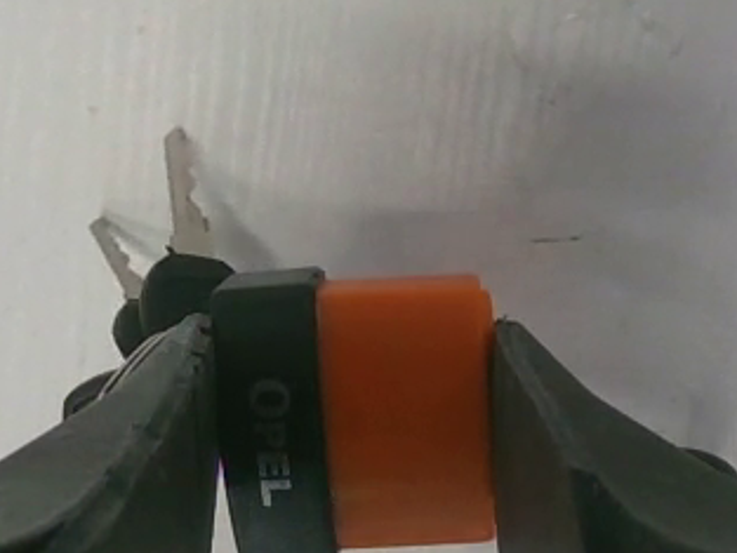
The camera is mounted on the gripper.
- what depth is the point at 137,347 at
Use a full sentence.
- From the viewpoint of this photo, the point at 137,347 is 17.7 cm away.
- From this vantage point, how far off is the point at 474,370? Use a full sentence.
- The photo places the point at 474,370 at a depth of 13.7 cm.
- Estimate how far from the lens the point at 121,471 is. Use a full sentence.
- The point at 121,471 sits 8.5 cm from the camera.
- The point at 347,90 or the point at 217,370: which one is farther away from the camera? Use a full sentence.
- Checking the point at 347,90 against the point at 217,370, the farther from the camera turns out to be the point at 347,90.
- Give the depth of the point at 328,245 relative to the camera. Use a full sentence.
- Relative to the camera, the point at 328,245 sits at a depth of 18.7 cm.
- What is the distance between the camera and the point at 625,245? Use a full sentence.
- The point at 625,245 sits 16.8 cm from the camera.
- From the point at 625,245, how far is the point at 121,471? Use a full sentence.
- The distance separating the point at 625,245 and the point at 121,471 is roughly 11.1 cm.
